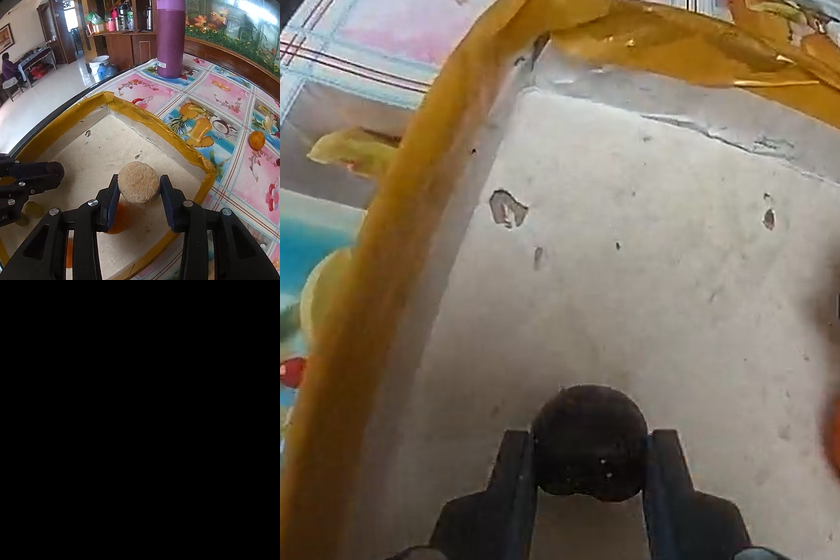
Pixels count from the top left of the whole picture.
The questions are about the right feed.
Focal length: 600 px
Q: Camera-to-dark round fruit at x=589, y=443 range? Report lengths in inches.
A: Maybe 4.5in.
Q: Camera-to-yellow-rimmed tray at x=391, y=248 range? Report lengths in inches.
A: Maybe 4.3in.
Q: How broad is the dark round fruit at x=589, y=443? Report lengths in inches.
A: About 0.9in.
